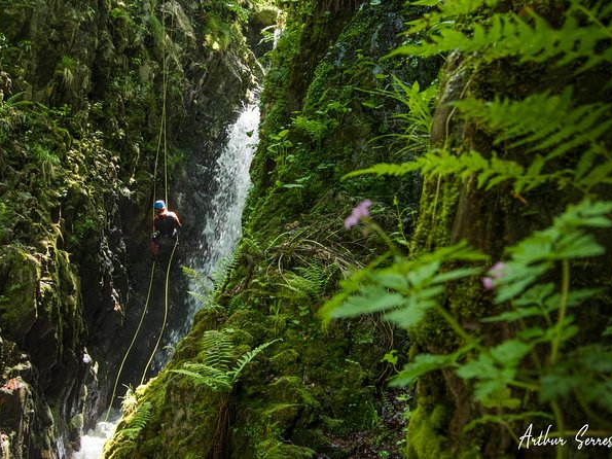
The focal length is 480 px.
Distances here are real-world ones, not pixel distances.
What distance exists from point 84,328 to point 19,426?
297 cm

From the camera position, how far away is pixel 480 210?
1501 mm

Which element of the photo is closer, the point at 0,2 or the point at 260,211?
the point at 260,211

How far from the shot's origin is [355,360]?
10.7ft

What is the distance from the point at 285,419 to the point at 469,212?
186 centimetres

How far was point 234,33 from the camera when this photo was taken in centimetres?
1501

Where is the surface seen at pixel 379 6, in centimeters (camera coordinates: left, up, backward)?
(-84, 258, -556)

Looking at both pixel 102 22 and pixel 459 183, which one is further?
pixel 102 22

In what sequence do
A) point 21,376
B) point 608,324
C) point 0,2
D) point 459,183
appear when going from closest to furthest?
point 608,324, point 459,183, point 21,376, point 0,2

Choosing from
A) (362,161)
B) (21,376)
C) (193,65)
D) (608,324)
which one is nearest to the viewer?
(608,324)

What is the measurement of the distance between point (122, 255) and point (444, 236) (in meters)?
10.6

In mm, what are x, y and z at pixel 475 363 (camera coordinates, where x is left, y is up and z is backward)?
(-328, -260, -934)

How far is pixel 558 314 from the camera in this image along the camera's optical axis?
126 cm

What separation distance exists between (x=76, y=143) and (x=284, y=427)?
26.5 feet

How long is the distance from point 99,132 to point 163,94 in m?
2.95

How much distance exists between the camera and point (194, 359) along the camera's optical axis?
3426mm

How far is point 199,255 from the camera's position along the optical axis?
1357 cm

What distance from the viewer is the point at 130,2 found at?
11.5 m

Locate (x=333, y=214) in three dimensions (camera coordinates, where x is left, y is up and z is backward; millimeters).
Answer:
(-250, 135, -4321)

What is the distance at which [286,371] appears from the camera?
3179 mm

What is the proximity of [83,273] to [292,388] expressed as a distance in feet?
23.7

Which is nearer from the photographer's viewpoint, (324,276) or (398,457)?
(398,457)

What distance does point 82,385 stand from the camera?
917cm
